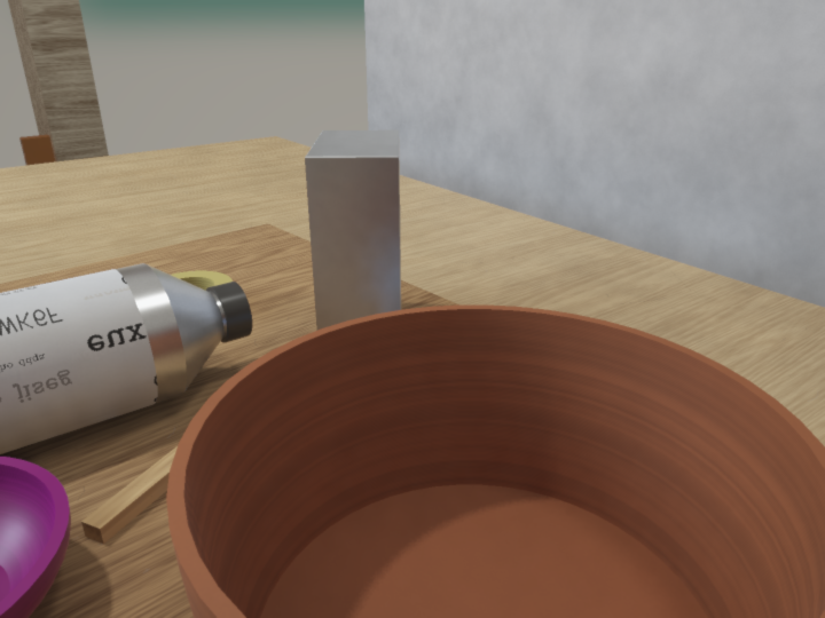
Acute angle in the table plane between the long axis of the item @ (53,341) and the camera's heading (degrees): 53
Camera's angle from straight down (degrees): 66
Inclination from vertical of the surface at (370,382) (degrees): 5
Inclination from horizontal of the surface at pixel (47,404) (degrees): 83
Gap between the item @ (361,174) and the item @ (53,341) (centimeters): 3.5
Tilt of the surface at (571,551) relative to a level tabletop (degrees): 0
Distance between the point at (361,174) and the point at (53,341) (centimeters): 15.7
